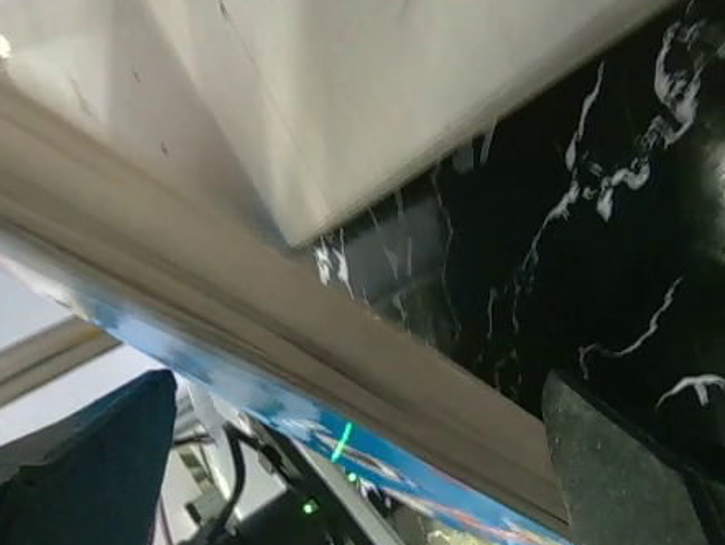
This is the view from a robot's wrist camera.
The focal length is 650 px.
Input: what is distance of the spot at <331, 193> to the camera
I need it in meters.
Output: 0.119 m
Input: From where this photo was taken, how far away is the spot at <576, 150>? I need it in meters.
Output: 0.149 m
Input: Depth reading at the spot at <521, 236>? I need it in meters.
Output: 0.176 m
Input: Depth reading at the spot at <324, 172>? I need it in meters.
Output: 0.117 m
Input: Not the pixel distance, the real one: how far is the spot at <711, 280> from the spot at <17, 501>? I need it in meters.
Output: 0.132 m
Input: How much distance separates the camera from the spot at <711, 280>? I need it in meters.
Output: 0.134 m
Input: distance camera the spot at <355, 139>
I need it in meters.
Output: 0.104 m
